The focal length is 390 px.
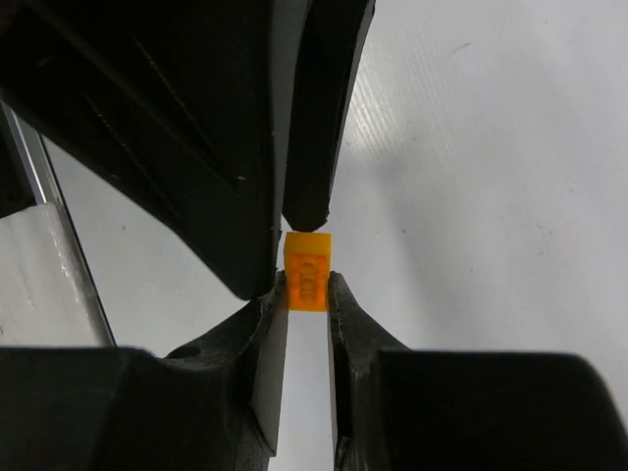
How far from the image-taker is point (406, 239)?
0.324m

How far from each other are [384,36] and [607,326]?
0.302m

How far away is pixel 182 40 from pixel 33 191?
14.57 inches

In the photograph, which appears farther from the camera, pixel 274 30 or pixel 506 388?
pixel 274 30

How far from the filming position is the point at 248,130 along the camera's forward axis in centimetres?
7.7

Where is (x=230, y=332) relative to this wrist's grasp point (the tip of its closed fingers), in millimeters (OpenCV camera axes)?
(-16, 4, -61)

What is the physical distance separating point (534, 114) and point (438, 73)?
0.280 ft

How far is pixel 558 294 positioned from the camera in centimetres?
31.2

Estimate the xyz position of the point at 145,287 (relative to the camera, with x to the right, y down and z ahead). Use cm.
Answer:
(-16.0, 4.8, 34.8)

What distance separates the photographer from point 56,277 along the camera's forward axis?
0.351 meters

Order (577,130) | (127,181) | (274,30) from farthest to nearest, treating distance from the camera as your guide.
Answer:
(577,130)
(127,181)
(274,30)

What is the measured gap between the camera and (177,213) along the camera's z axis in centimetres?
9.6

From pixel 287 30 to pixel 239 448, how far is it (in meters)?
0.068

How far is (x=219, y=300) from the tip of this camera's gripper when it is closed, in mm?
214

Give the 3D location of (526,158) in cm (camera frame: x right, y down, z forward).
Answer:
(16.8, -6.2, 31.4)

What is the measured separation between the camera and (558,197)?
31.2 centimetres

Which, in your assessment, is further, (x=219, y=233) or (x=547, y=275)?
(x=547, y=275)

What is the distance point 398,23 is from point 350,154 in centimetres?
11.8

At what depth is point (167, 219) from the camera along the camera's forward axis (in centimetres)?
9.7

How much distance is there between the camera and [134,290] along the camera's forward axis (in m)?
0.349

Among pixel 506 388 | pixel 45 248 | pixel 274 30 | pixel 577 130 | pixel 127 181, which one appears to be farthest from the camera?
pixel 45 248

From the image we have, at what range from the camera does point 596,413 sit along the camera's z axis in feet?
0.101

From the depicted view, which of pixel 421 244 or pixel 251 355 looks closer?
pixel 251 355

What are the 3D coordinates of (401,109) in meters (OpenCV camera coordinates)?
(0.067, -0.104, 0.324)

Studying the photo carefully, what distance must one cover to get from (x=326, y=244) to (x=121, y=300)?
0.957 ft

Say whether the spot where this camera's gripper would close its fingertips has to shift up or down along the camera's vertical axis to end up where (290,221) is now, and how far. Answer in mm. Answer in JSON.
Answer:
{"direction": "up", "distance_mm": 23}

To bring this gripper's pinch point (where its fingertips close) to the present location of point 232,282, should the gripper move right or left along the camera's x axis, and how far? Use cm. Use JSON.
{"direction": "left", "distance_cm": 1.9}
